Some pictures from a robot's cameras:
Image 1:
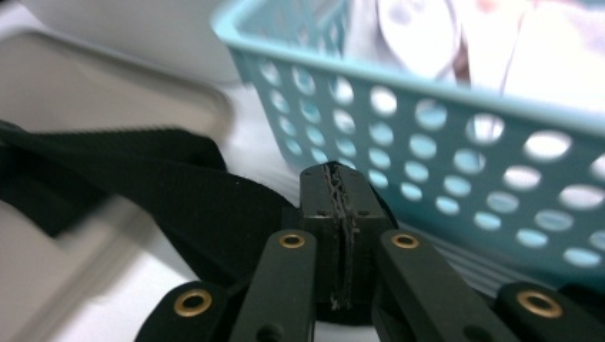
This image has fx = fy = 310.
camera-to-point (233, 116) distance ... 8.1 inches
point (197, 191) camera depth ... 6.0 inches
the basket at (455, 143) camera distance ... 3.8 inches
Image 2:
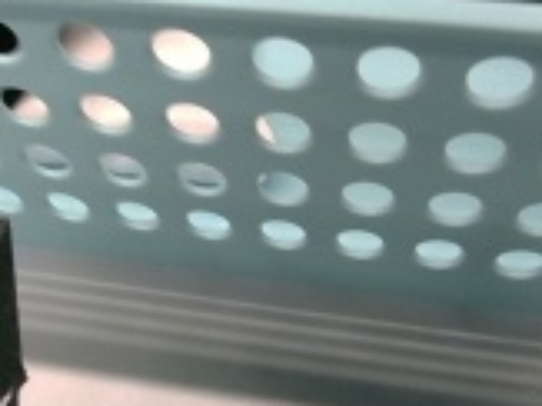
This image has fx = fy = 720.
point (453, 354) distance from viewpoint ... 6.0 inches
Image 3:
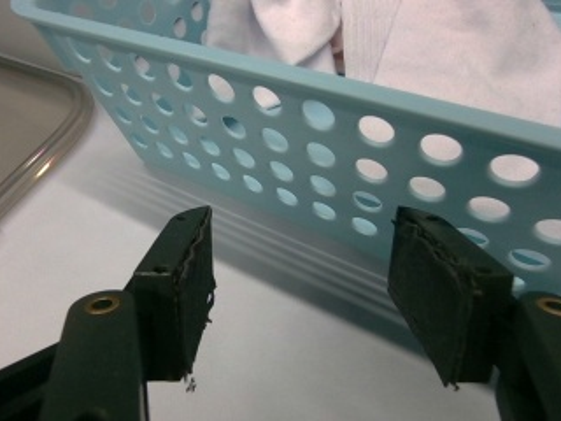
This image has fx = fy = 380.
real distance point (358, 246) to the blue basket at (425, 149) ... 2.3 inches
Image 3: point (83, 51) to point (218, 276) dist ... 3.7 inches
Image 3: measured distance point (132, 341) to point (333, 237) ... 3.9 inches
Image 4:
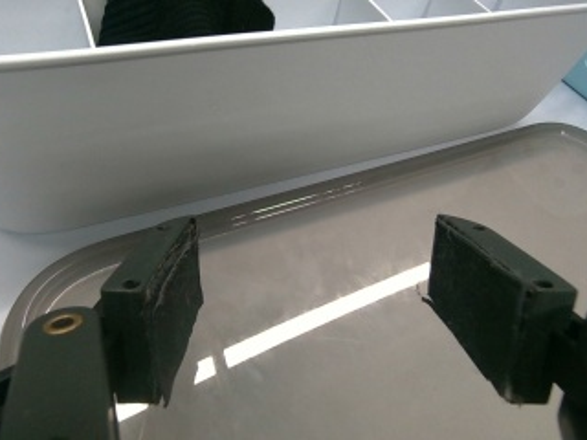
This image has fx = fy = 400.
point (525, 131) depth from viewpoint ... 9.2 inches
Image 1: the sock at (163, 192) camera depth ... 5.9 inches
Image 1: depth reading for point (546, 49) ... 6.3 inches
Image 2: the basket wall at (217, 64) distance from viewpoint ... 4.2 inches
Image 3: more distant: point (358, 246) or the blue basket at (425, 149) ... point (358, 246)
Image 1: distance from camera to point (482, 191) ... 4.2 inches
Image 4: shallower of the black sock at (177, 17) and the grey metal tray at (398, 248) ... the black sock
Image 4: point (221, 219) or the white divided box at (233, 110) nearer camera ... the white divided box at (233, 110)
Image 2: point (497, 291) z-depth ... 5.8 inches
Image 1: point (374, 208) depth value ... 3.3 inches
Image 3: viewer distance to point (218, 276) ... 5.9 inches
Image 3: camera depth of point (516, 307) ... 2.7 inches
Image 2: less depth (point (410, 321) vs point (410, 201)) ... point (410, 201)
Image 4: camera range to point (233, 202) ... 6.6 inches
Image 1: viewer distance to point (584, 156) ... 3.0 inches
